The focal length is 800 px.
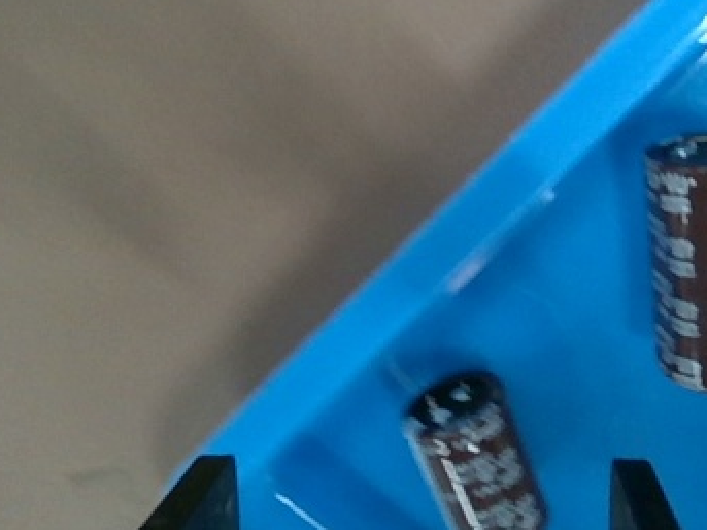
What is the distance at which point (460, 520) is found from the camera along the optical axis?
0.22 m

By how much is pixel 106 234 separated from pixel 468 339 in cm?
10.9

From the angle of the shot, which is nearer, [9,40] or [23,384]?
[9,40]

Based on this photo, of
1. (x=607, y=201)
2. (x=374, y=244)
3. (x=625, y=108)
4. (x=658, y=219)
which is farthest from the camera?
(x=374, y=244)

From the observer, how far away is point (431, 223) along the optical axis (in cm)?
18.5

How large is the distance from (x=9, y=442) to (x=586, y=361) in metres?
0.19

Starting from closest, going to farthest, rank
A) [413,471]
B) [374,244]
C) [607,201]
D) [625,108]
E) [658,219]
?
[625,108]
[658,219]
[607,201]
[374,244]
[413,471]

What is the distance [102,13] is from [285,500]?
0.504 ft

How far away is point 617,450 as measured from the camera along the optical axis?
0.24m

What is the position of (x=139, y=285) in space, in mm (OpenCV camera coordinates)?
(-62, 6, 248)

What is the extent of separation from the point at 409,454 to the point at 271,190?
92 mm

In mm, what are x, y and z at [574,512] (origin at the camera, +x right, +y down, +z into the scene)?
(70, 78, 249)

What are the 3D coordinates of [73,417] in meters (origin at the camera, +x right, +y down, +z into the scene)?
(-0.087, 0.048, 0.271)

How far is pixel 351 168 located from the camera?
22.1cm

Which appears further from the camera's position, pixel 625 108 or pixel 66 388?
pixel 66 388

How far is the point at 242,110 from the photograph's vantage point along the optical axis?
0.22 meters

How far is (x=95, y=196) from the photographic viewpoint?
0.24m

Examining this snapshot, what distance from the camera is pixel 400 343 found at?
0.23 metres

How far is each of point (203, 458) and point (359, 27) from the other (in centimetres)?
11.2

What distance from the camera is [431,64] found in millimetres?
206

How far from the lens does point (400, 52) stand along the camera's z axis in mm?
206

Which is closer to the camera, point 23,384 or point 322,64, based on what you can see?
point 322,64

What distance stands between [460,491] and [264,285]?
0.08 metres
